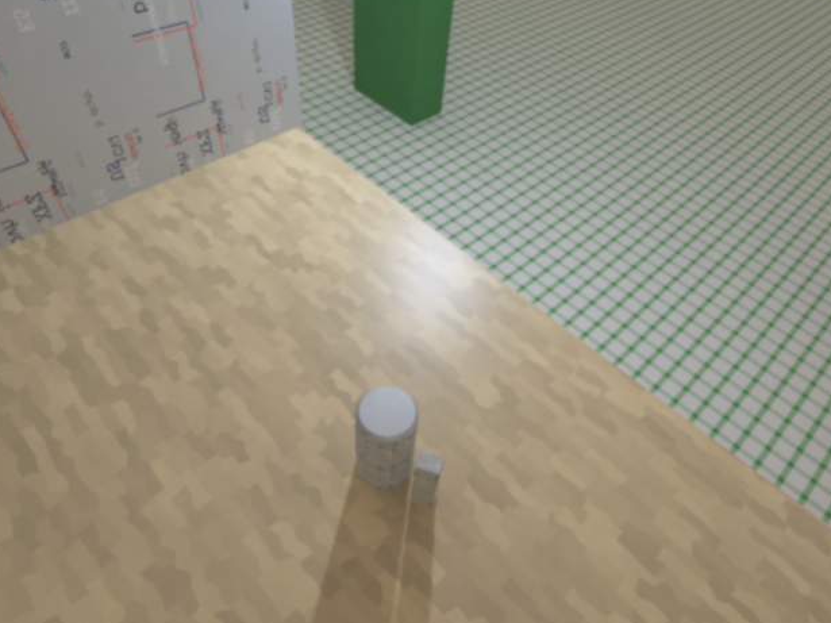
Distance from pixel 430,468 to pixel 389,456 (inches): 1.7
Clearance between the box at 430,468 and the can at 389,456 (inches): 0.5
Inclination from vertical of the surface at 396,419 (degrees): 90
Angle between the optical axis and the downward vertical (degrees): 40
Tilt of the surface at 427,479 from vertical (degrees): 1
